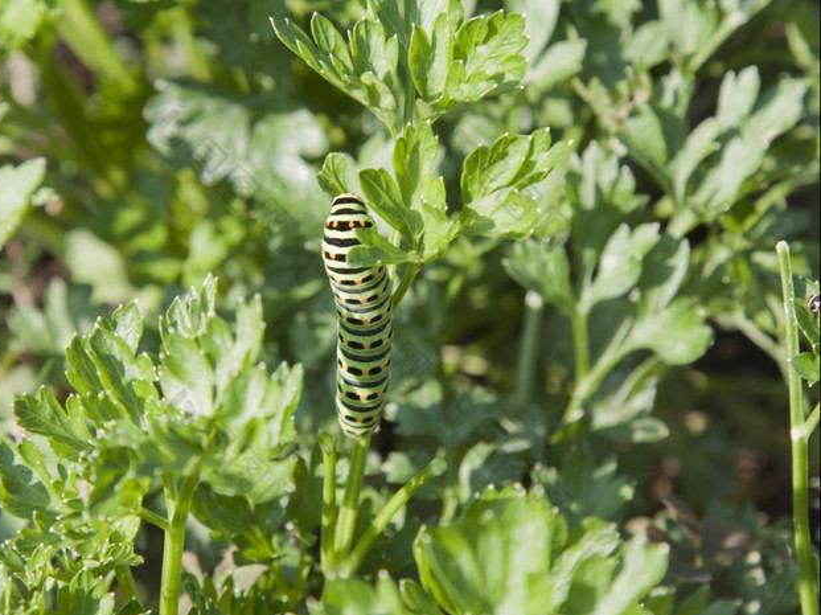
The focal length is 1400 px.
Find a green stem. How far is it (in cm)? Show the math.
Position in the image: (351, 500)
Edge pixels: (328, 573), (365, 435)
Size in the image = √((365 − 328)² + (573 − 435)²) = 143 px
Real size ≈ 2.4 cm
Distance = focal length × real size / size in the image = 1400 × 2.4 / 143 = 23.5 cm
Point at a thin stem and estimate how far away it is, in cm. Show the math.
Position in the image: (328, 503)
Edge pixels: (327, 570), (331, 437)
Size in the image = √((331 − 327)² + (570 − 437)²) = 133 px
Real size ≈ 2.2 cm
Distance = focal length × real size / size in the image = 1400 × 2.2 / 133 = 23.2 cm
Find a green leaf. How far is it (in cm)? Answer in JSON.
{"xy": [1, 208], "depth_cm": 28.3}
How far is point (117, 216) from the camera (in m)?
0.337
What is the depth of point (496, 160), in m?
0.219
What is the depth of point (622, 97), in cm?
29.1
